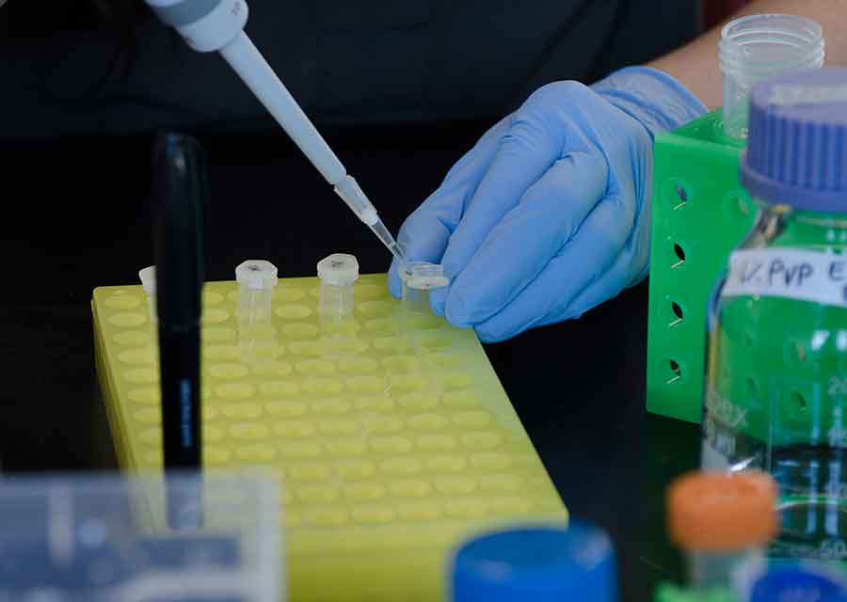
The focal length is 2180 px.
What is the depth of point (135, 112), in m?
1.141
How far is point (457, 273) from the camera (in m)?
0.854
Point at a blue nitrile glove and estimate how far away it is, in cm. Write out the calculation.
Pixel: (550, 205)
Opposite edges: (442, 312), (671, 78)
Apparent size = sqrt((671 - 442)^2 + (312 - 78)^2) = 327 px
Actual size ≈ 13.1 cm
Depth = focal length * actual size / apparent size = 2180 * 13.1 / 327 = 87.3 cm
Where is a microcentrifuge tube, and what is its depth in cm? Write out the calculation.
Pixel: (255, 307)
Opposite edges: (253, 358), (257, 260)
Apparent size = sqrt((257 - 253)^2 + (358 - 260)^2) = 98 px
Actual size ≈ 3.9 cm
Depth = focal length * actual size / apparent size = 2180 * 3.9 / 98 = 86.8 cm
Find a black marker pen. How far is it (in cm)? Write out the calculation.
Pixel: (179, 311)
Opposite edges: (176, 134), (182, 526)
Apparent size = sqrt((182 - 176)^2 + (526 - 134)^2) = 392 px
Actual size ≈ 11.2 cm
Depth = focal length * actual size / apparent size = 2180 * 11.2 / 392 = 62.3 cm
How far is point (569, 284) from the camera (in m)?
0.859
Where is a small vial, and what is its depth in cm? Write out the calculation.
Pixel: (763, 58)
Opposite edges: (723, 111), (803, 17)
Apparent size = sqrt((803 - 723)^2 + (111 - 17)^2) = 123 px
Actual size ≈ 4.3 cm
Depth = focal length * actual size / apparent size = 2180 * 4.3 / 123 = 76.2 cm
